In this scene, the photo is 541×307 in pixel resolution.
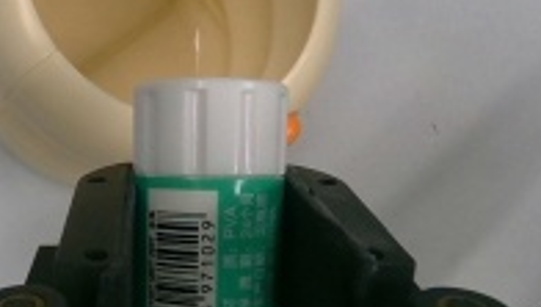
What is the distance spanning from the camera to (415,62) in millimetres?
310

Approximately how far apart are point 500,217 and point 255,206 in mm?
271

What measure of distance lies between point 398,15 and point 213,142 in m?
0.243

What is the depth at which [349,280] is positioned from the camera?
0.239 feet

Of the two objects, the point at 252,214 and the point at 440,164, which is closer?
the point at 252,214

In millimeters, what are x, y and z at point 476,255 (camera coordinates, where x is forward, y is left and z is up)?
(319, -101, -52)

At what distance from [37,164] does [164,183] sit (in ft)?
0.447

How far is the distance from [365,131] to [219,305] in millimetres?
220

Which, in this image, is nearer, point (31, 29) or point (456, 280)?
point (31, 29)

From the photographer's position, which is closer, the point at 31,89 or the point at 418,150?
the point at 31,89

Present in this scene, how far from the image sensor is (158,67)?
9.61 inches

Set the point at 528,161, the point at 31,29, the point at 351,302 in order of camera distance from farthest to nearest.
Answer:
the point at 528,161 → the point at 31,29 → the point at 351,302

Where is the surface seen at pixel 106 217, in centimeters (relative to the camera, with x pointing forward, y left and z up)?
(8.1, 2.3, -0.9)

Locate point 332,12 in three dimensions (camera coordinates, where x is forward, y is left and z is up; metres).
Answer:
(0.168, -0.015, 0.037)

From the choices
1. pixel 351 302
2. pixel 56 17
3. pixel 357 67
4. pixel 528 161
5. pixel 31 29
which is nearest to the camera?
pixel 351 302

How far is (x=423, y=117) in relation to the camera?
12.20 inches

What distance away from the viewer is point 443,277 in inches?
12.12

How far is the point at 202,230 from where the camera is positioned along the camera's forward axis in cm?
8.4

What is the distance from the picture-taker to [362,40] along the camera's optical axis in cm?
29.7

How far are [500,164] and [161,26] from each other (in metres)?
0.191

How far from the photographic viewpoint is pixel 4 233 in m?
0.211

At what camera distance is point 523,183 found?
33.7 centimetres
